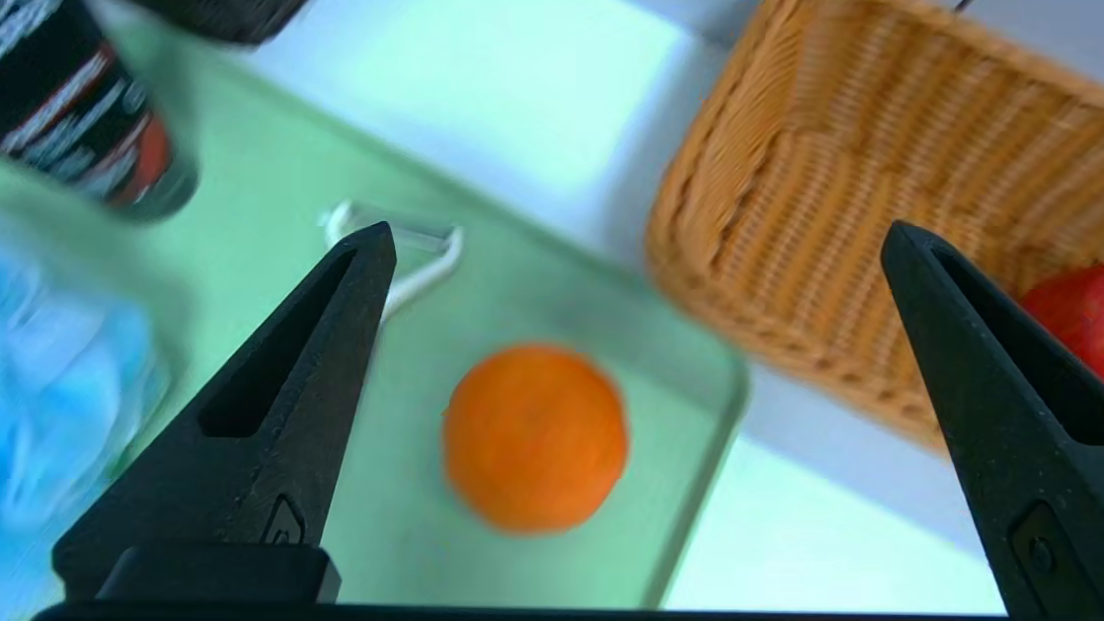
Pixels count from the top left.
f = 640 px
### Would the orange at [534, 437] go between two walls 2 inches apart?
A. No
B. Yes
A

